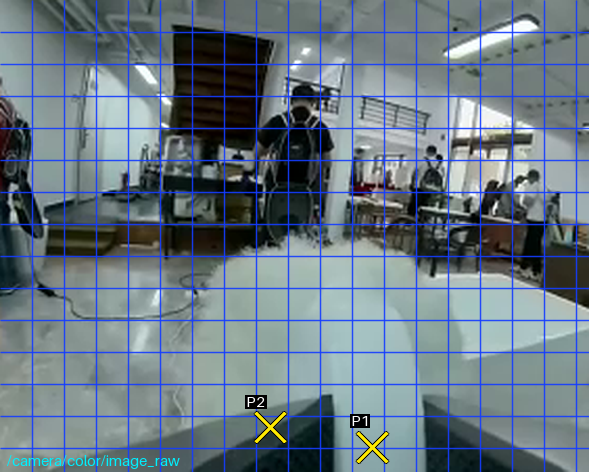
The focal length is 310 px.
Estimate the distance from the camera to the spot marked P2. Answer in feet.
0.3 feet
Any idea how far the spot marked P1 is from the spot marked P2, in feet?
0.1 feet
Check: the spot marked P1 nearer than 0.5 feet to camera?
Yep
